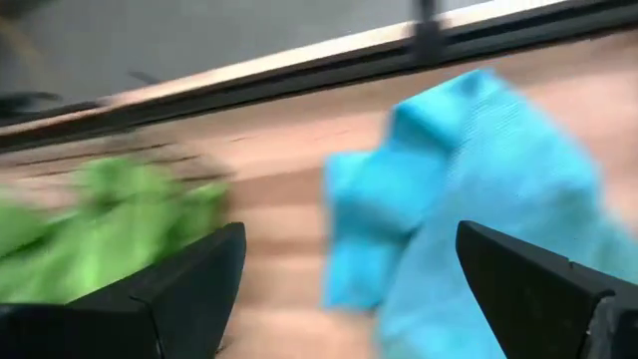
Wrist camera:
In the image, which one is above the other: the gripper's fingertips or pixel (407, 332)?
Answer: the gripper's fingertips
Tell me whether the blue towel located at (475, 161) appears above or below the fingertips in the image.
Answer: above
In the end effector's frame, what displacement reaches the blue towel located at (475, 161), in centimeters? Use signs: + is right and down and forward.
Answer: (7.5, -0.1, 8.2)
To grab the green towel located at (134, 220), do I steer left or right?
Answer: left
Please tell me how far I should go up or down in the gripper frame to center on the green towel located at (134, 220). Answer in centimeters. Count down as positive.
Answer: 5.9
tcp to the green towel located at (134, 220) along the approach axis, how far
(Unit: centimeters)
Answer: 12.1
